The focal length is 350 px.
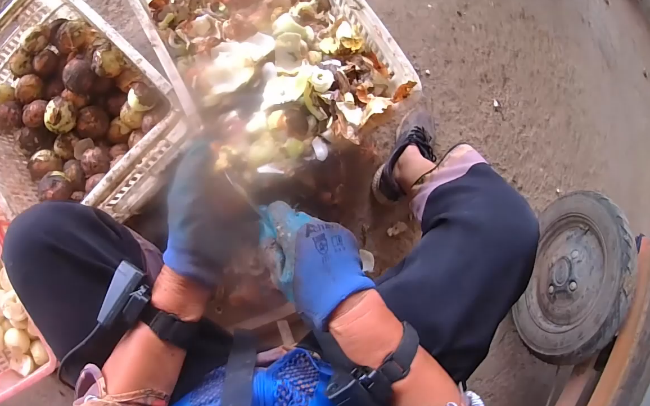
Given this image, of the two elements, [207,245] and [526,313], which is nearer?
[207,245]

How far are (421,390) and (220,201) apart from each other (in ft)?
0.886

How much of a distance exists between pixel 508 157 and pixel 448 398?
27.69 inches

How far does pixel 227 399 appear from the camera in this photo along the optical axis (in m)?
0.288

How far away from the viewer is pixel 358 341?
0.299m

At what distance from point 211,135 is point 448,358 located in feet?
1.384

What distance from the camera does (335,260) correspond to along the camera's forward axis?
12.51 inches

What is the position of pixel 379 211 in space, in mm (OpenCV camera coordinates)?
(122, 17, 762)

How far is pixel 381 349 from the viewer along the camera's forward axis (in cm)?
29.8

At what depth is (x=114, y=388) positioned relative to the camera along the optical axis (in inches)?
10.14

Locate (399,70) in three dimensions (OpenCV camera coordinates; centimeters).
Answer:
(12.8, -20.9, 51.6)

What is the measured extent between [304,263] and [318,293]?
3.0 cm

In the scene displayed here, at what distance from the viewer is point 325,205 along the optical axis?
750 mm

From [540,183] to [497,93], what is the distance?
0.259 m

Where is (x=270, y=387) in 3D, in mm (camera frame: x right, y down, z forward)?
(-47, 184, 308)

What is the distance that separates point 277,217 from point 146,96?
42.0 cm

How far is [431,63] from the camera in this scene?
0.800 metres

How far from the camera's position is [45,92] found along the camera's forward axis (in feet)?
1.766

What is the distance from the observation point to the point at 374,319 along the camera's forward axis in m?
0.309
